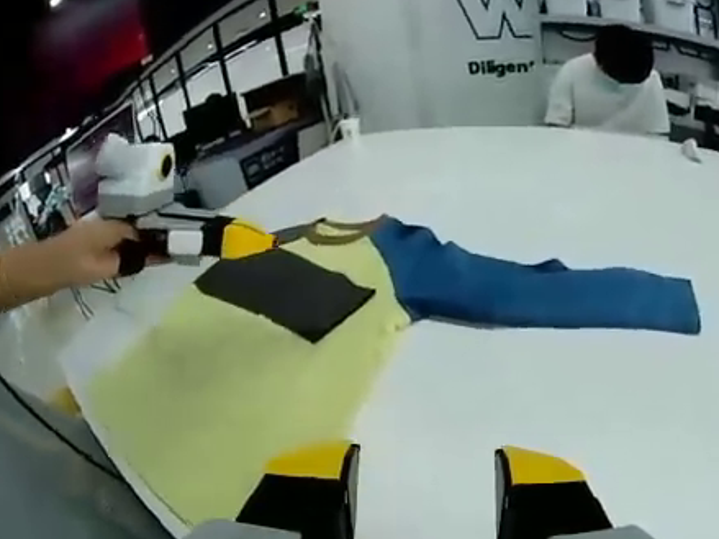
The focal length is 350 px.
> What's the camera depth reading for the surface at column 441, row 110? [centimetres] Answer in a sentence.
From where the picture was taken, the surface at column 441, row 110 is about 253.6 centimetres away.
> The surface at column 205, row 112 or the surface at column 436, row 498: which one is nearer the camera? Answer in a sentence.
Comparing how far the surface at column 205, row 112 and the surface at column 436, row 498 are from the camera, the nearer is the surface at column 436, row 498.
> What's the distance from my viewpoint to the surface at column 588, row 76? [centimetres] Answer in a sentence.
The image puts the surface at column 588, row 76 at a depth of 91.1 centimetres.
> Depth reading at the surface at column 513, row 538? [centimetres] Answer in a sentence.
The distance from the camera to the surface at column 513, row 538 is 5.5 centimetres.
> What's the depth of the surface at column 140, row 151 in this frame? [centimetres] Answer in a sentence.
The surface at column 140, row 151 lies at roughly 25.9 centimetres from the camera.
